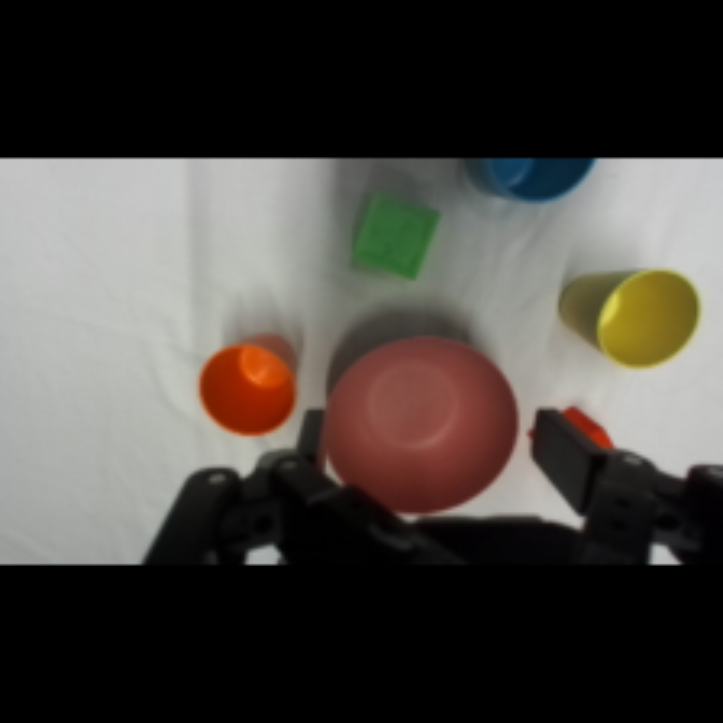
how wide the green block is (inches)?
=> Roughly 2.2 inches.
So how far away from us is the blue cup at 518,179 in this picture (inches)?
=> That's 13.5 inches.
